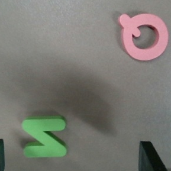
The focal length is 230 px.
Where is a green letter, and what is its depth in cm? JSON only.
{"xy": [45, 136], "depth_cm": 17.0}
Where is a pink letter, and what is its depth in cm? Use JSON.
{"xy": [143, 36], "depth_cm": 16.9}
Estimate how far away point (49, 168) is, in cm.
18.0
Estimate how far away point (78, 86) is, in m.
0.173
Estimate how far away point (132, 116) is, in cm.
17.6
